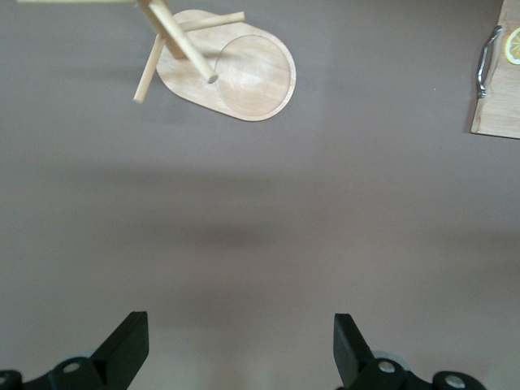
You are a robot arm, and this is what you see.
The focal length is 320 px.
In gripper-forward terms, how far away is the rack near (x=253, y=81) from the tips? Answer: 0.345 metres
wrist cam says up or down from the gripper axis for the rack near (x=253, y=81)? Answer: up
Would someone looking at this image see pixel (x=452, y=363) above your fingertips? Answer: no
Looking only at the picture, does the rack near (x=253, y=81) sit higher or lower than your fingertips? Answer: higher
